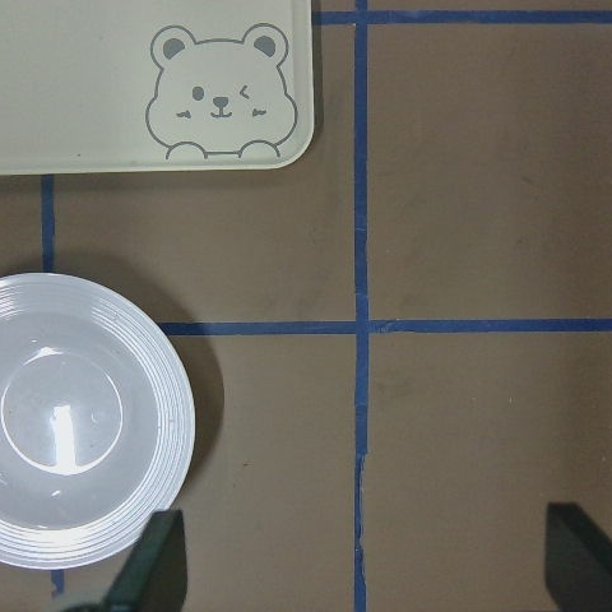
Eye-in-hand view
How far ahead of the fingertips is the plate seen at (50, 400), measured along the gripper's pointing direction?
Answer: 0.304 metres
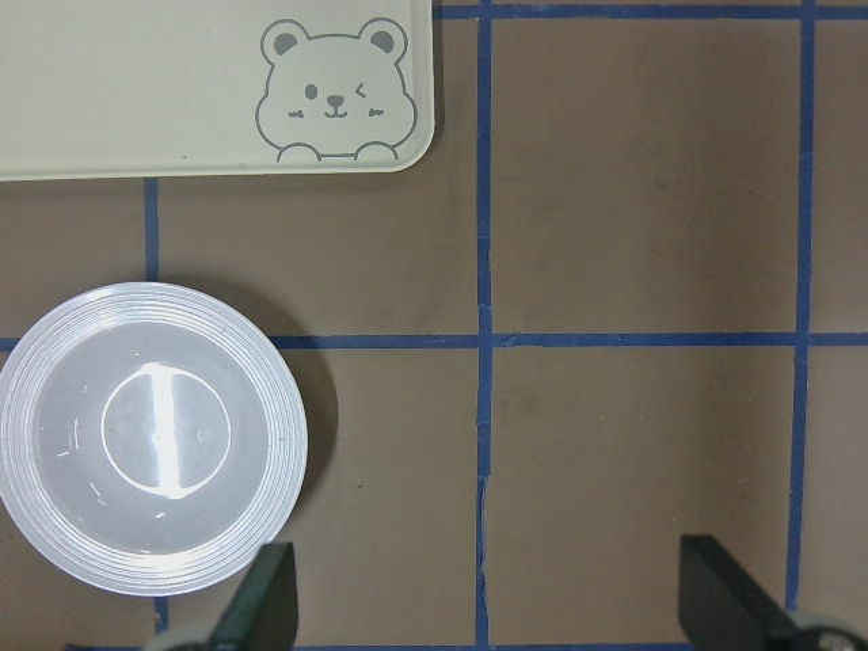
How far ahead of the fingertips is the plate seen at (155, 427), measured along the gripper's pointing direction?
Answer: 0.305 metres
